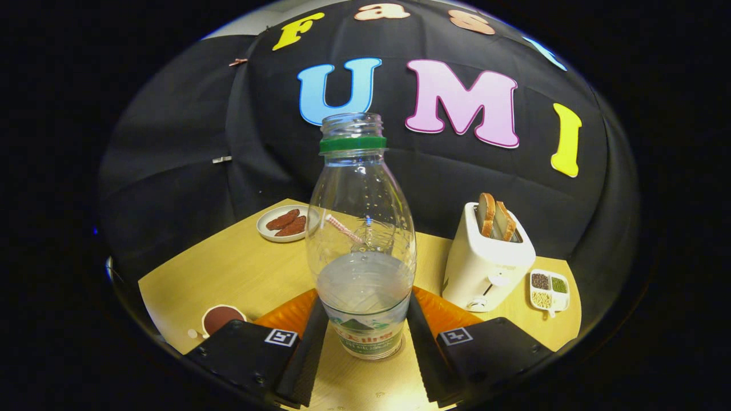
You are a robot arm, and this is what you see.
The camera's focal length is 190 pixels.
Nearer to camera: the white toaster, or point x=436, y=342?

Point x=436, y=342 is closer.

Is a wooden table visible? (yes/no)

Yes

